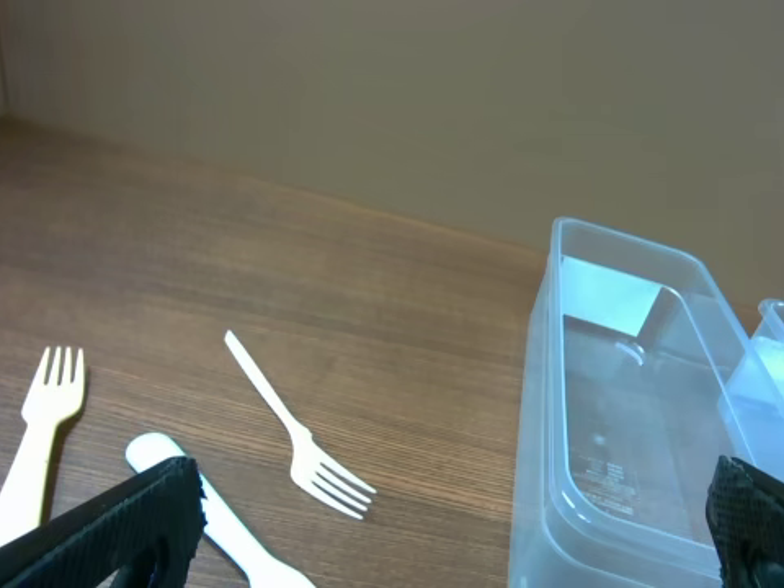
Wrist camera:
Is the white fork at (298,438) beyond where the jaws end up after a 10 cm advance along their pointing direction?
yes
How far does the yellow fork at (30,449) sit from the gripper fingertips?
Approximately 27.0 cm.
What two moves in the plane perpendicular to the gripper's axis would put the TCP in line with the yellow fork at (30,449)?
21.1 cm left, then 11.0 cm down.
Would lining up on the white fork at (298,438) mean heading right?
no
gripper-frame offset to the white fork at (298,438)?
9.4 cm left, then 14.0 cm down, then 17.1 cm forward.
